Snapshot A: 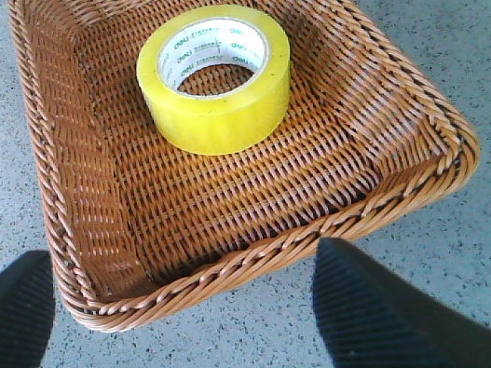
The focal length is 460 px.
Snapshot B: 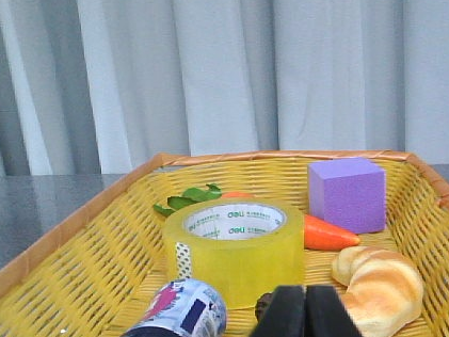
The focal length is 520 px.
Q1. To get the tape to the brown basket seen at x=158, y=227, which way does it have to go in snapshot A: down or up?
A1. down

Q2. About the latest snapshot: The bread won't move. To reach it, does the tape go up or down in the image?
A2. down

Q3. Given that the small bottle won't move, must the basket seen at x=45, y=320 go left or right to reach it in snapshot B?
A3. right

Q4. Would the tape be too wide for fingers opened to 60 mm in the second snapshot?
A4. yes

